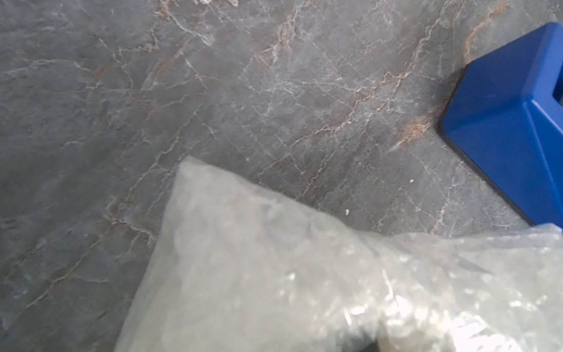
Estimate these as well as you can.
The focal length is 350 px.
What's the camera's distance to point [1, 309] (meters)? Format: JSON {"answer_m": 0.140}
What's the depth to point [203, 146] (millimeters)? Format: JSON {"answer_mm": 163}
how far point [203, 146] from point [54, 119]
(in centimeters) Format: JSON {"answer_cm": 5.3}
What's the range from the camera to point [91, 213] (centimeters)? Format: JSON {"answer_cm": 15.0}
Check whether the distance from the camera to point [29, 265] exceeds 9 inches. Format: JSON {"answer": false}
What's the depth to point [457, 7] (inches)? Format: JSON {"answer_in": 8.8}
